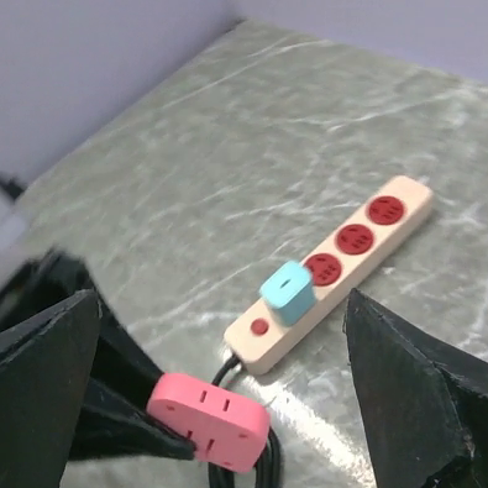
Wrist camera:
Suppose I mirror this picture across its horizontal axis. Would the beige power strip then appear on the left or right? right
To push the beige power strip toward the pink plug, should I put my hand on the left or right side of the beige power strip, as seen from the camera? right
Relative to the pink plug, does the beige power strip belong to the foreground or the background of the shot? the background
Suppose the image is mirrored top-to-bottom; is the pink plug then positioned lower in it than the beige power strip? no
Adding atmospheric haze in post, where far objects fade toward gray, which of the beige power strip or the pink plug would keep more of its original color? the pink plug
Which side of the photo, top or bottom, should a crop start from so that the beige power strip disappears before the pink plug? top
